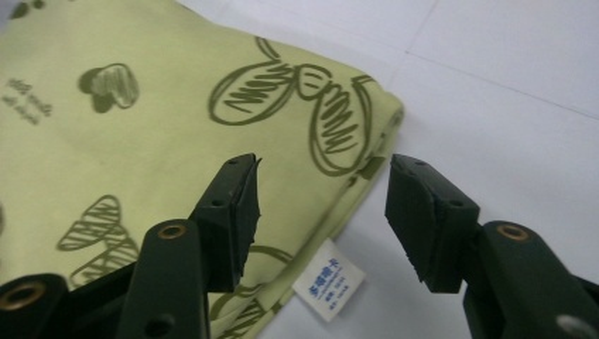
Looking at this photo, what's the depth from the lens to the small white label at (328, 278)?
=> 5.2 in
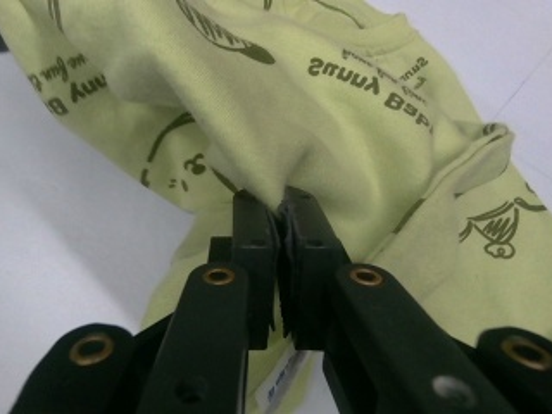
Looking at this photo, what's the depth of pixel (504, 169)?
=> 9.0 in
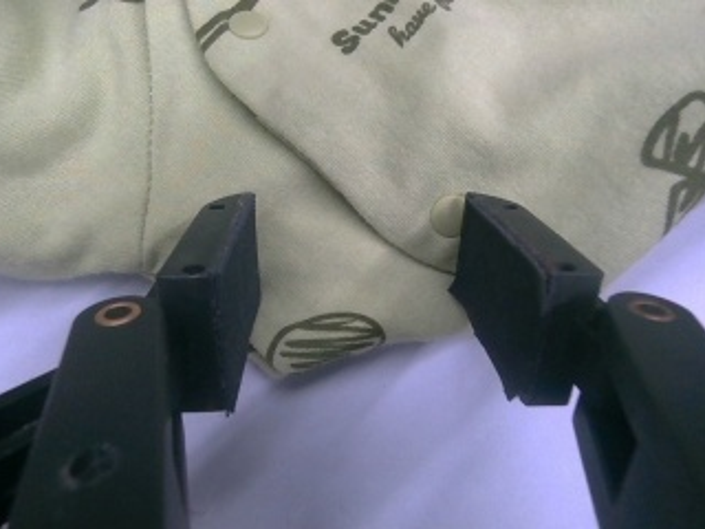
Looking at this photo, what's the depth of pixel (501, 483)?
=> 4.2 in
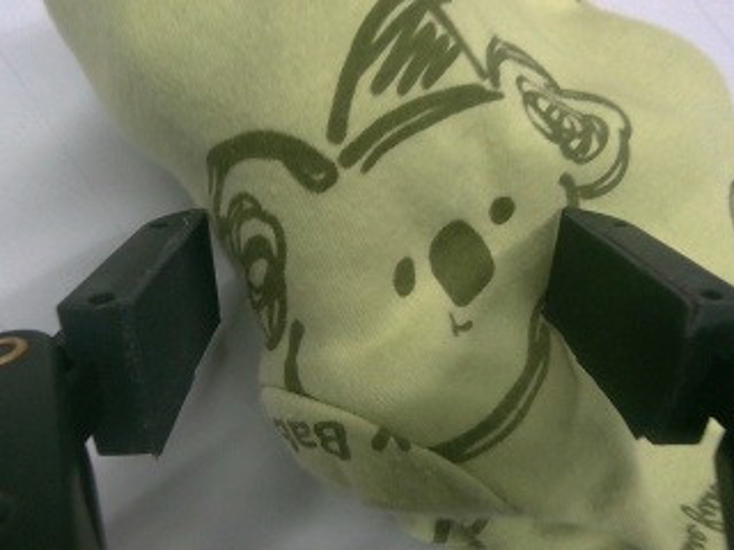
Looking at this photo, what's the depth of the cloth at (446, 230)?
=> 3.2 in
